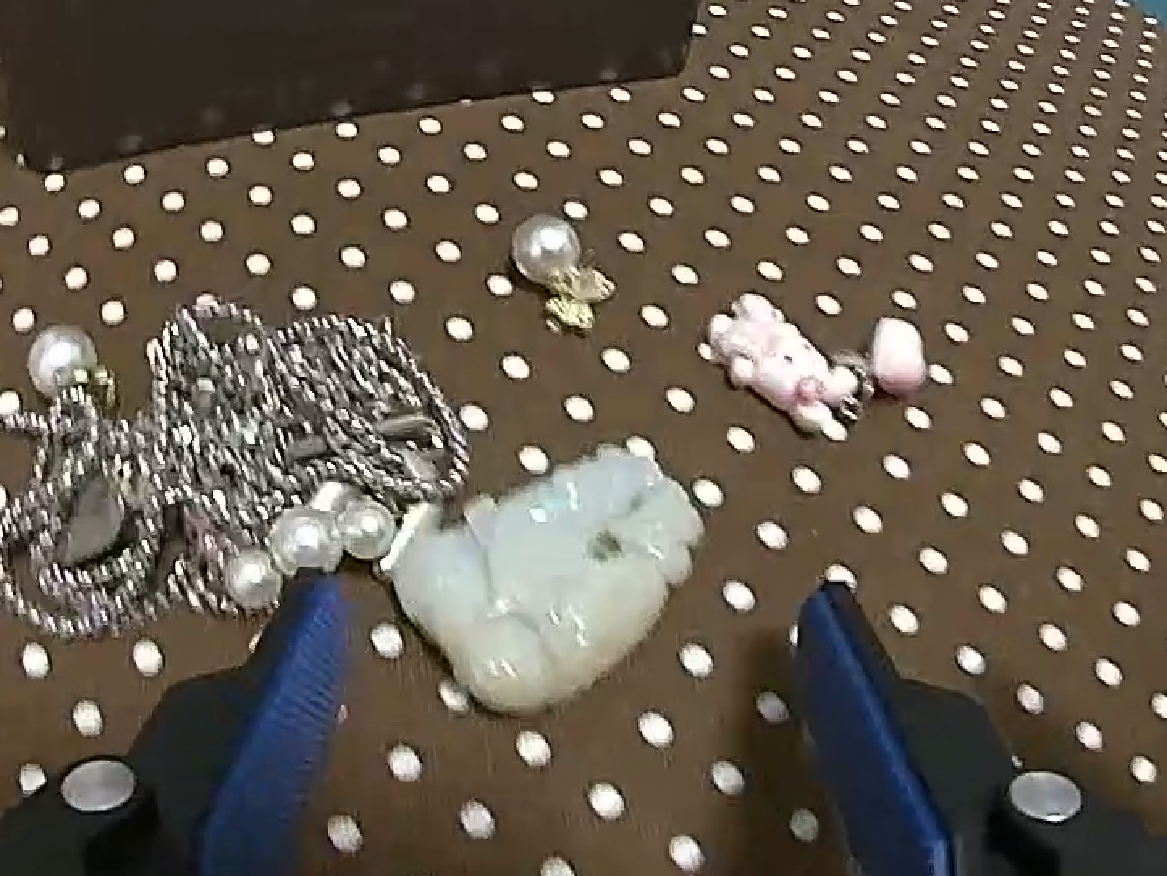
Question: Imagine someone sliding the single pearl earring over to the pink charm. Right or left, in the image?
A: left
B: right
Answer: B

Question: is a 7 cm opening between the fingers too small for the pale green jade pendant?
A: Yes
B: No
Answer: B

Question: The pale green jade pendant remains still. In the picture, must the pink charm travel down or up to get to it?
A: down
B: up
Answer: A

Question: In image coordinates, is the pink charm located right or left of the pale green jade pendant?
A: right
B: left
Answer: A

